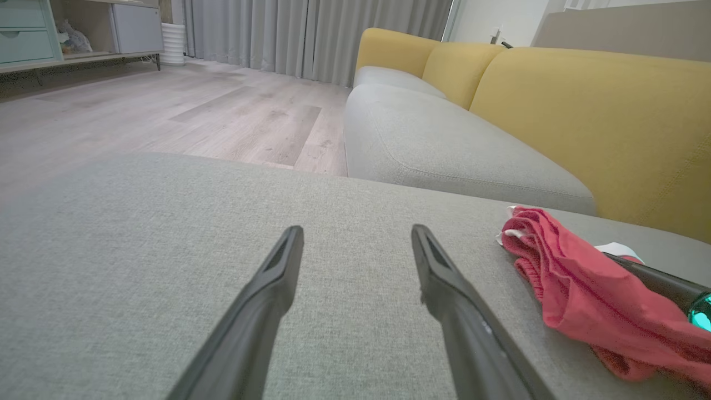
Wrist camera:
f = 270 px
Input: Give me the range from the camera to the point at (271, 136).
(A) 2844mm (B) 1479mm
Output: (B) 1479mm
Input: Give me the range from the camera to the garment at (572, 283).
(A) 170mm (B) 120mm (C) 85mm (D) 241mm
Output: (A) 170mm
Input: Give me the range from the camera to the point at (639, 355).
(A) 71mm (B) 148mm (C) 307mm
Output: (B) 148mm
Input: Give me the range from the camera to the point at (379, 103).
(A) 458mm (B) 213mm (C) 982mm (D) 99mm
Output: (C) 982mm
